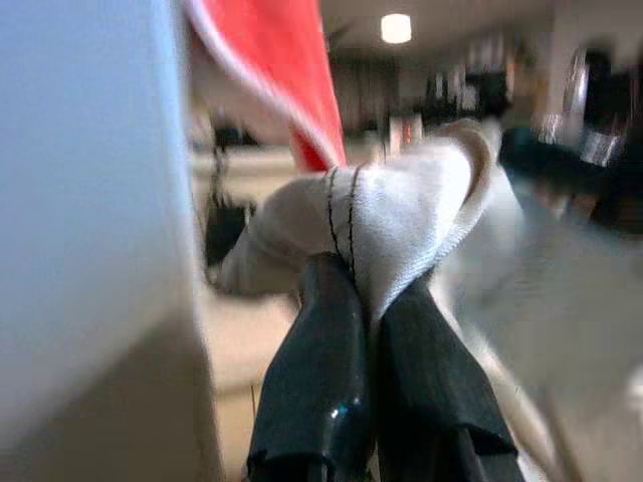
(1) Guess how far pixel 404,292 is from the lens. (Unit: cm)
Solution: 7.1
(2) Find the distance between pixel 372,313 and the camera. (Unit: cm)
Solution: 6.9
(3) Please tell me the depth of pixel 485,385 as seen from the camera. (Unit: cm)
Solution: 6.3
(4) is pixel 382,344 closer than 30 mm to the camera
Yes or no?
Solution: no
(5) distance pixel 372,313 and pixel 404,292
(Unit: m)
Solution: 0.007
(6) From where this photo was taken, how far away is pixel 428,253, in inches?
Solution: 3.0
